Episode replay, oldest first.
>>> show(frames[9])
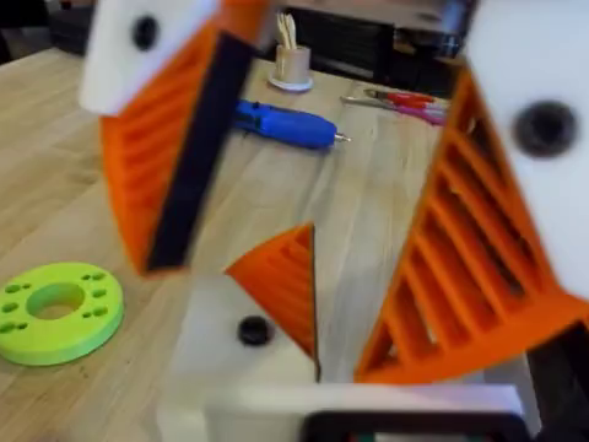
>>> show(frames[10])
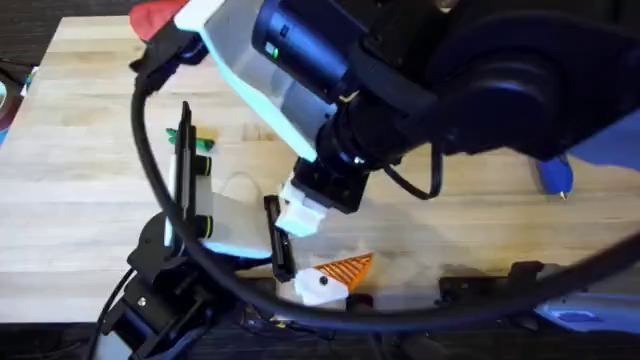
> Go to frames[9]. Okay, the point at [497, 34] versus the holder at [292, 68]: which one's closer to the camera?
The point at [497, 34].
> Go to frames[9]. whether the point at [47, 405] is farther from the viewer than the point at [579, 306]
Yep.
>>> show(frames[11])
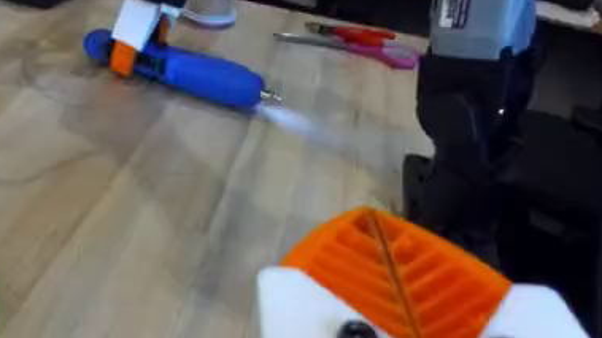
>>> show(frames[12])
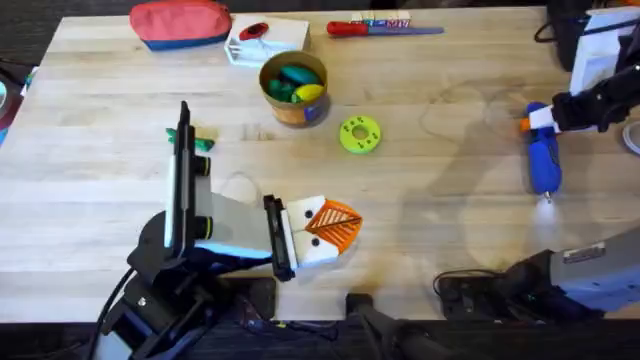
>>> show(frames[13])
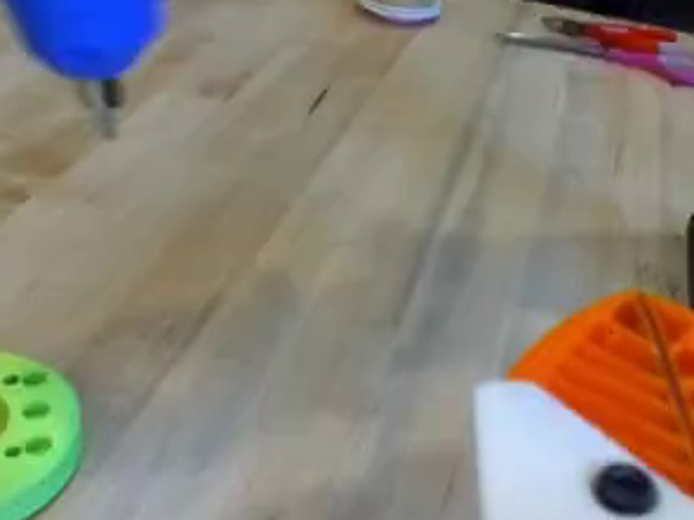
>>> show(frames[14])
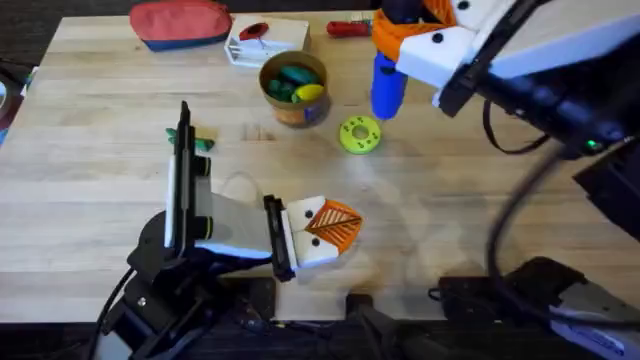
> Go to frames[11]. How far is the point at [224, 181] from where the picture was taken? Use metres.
0.495 metres.
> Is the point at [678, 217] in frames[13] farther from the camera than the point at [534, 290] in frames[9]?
Yep.
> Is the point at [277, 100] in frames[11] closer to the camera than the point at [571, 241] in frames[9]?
Nope.
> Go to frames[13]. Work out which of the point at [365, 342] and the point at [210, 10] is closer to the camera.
The point at [365, 342].
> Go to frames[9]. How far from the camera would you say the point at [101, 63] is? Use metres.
0.165 metres.
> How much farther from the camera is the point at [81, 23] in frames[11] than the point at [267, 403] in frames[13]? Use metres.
0.337 metres.
